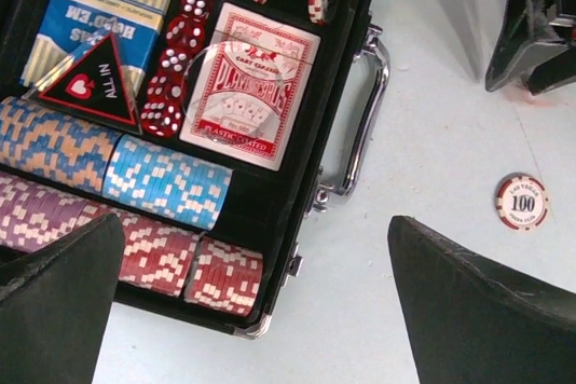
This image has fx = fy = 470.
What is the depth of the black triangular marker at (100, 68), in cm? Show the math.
Actual size ≈ 4.9 cm
Edge pixels: (87, 114), (110, 35)
Apparent size = √((110 - 87)² + (114 - 35)²) = 82 px
Depth = focal length · actual size / apparent size = 470 · 4.9 / 82 = 28.1 cm
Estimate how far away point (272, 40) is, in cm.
29.2
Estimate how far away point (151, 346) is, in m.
0.307
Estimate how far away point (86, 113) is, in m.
0.269
